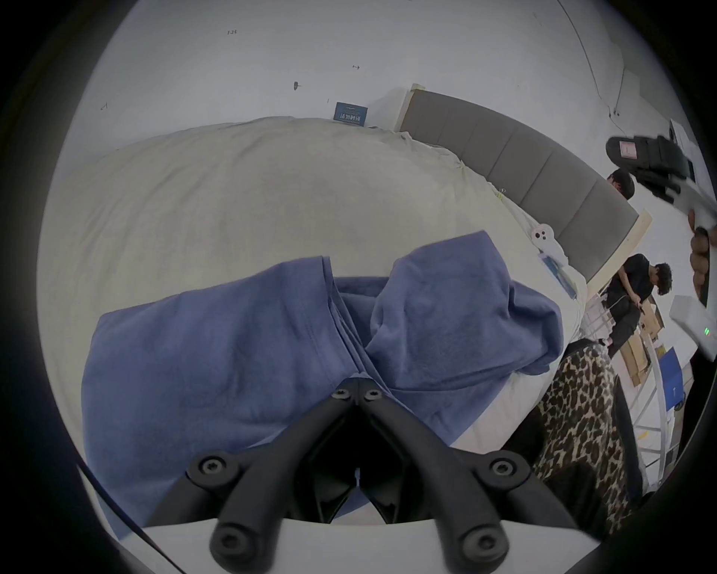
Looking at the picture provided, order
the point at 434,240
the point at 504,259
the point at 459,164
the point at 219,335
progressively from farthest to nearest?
the point at 459,164, the point at 504,259, the point at 434,240, the point at 219,335

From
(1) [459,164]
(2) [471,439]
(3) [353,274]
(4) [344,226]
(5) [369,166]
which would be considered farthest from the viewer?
(1) [459,164]

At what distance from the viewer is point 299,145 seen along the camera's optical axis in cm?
40.7

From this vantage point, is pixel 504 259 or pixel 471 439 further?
pixel 504 259

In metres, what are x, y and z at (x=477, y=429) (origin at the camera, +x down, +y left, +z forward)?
(0.122, -0.101, 0.136)

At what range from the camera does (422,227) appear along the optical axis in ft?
0.977

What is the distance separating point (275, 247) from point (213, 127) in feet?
2.468

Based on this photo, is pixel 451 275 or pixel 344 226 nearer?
pixel 451 275

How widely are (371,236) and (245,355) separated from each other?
0.191 metres

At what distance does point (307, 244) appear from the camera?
214 millimetres

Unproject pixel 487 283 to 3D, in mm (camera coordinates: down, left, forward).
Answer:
(-4, -104, 152)

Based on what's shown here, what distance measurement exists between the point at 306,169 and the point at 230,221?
186 mm

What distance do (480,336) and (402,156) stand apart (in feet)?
1.860

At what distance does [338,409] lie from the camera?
0.077 metres

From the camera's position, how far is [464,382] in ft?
0.424

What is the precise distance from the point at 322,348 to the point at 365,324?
0.110 ft

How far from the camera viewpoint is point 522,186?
0.495 m

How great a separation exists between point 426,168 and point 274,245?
1.643 feet

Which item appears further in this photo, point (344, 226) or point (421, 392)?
point (344, 226)

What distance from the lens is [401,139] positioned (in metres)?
0.735

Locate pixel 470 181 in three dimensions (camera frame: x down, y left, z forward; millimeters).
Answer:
(-323, -338, 535)

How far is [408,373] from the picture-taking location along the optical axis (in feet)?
0.418

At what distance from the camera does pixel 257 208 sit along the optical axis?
229 mm
